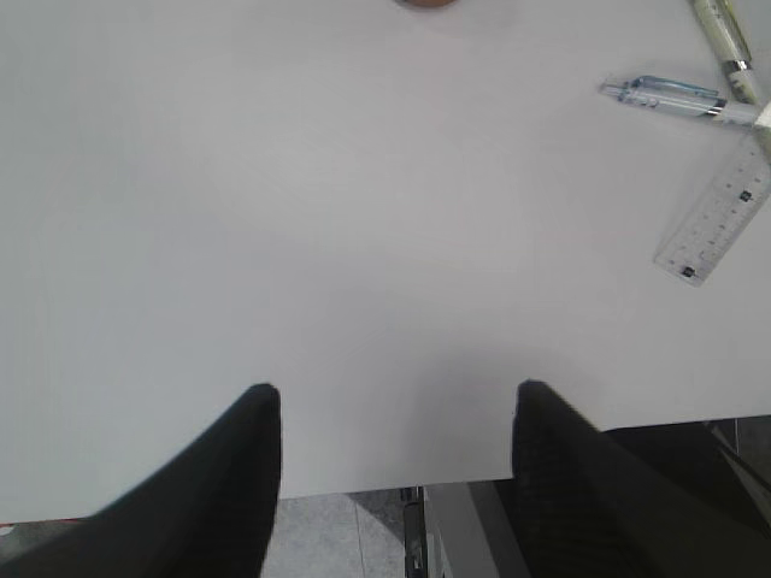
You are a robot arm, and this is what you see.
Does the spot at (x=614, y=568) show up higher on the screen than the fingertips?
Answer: No.
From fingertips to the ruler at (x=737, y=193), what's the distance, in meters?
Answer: Looks like 0.298 metres.
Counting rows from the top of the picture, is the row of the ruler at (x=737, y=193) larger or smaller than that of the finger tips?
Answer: The row number is smaller for the ruler at (x=737, y=193).
